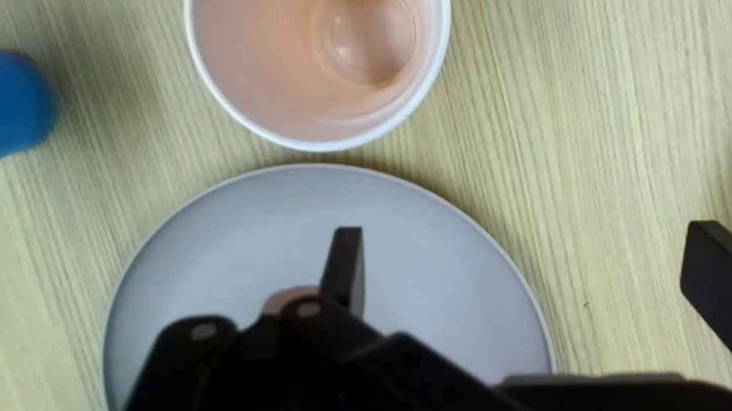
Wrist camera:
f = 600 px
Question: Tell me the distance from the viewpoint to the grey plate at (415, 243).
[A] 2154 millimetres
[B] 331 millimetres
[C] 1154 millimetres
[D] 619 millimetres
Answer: B

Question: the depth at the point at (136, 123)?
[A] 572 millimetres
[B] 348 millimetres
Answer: B

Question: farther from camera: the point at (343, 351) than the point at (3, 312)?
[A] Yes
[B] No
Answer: B

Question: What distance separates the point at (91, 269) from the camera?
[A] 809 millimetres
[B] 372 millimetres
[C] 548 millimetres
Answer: B

